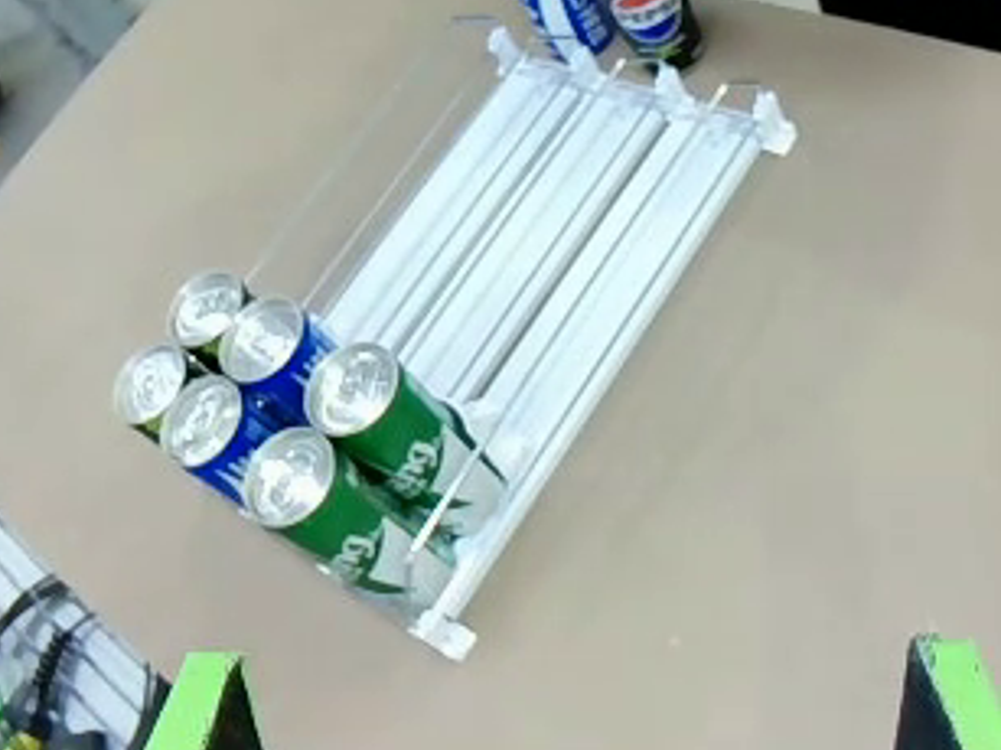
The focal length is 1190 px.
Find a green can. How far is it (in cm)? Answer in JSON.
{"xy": [402, 432], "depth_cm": 57.1}
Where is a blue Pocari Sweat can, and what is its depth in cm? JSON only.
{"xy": [272, 347], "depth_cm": 59.7}
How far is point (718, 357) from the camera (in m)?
0.670
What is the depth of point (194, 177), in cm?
93.3
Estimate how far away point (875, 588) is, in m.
0.568
